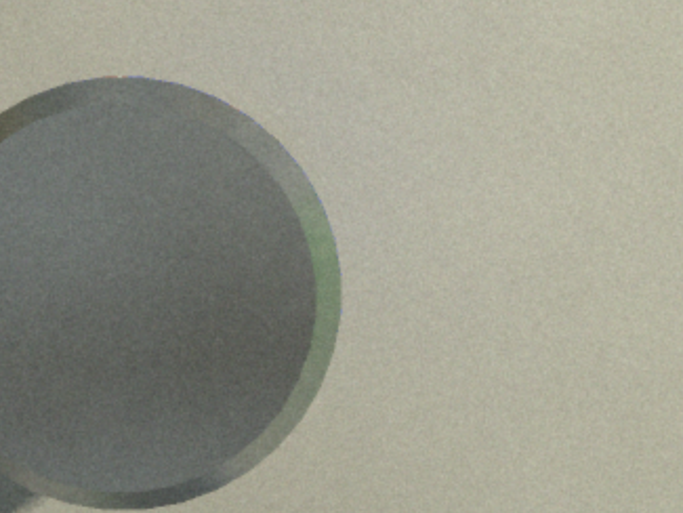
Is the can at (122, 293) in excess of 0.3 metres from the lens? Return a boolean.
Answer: False
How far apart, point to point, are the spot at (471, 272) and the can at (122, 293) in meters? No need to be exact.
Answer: 0.14 metres.
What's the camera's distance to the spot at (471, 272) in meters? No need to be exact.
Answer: 0.30 metres.
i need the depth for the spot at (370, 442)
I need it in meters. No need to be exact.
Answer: 0.31 metres.
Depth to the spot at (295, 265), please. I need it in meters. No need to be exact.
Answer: 0.18 metres.
